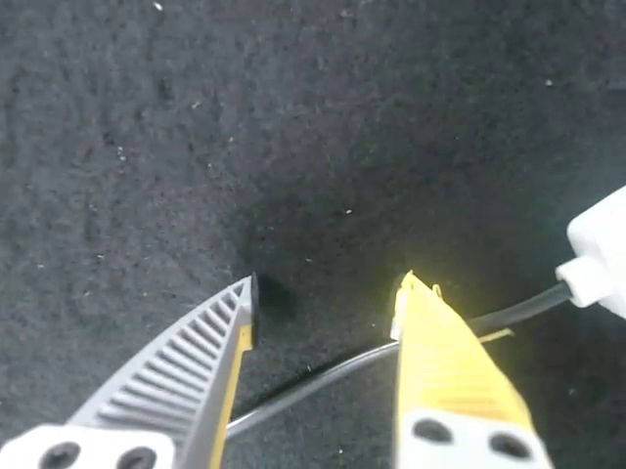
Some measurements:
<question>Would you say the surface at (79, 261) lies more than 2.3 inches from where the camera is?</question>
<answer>yes</answer>
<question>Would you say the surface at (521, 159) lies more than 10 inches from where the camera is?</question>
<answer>no</answer>
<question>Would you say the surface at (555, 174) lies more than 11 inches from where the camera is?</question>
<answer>no</answer>
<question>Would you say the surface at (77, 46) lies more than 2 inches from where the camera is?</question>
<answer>yes</answer>
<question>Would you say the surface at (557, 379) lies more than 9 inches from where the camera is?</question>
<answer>no</answer>
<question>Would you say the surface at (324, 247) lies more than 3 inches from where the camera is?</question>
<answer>yes</answer>
